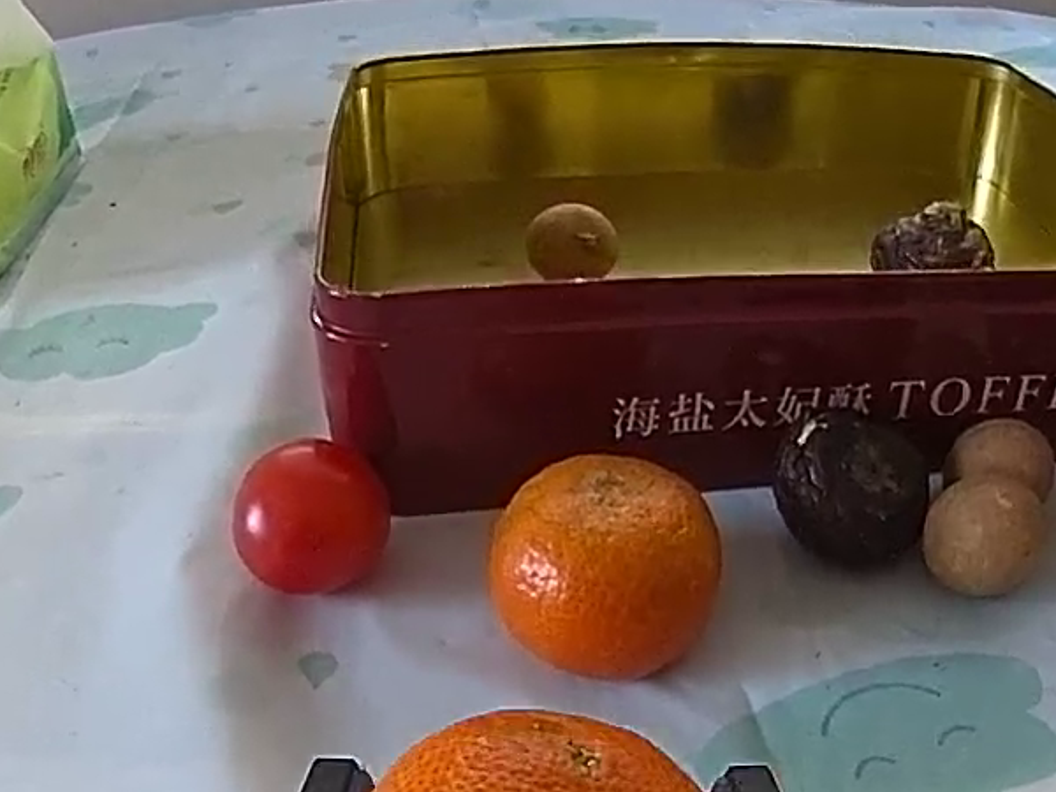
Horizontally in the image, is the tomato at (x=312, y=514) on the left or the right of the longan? Left
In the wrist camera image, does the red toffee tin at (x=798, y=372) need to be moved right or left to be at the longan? Left
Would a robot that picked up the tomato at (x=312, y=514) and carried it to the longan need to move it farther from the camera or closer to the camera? Farther
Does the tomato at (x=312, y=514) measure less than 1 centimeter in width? No
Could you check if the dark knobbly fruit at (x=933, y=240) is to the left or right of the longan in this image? Right
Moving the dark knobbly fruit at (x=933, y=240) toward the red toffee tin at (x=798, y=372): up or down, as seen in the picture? Down
